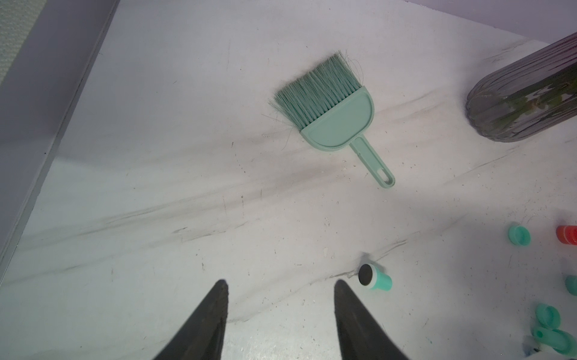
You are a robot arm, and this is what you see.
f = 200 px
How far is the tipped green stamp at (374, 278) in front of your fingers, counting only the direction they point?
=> 0.096m
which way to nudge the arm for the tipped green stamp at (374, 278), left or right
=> right
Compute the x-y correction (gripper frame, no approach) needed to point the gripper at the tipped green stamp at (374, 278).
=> 0.105m right, then 0.115m down
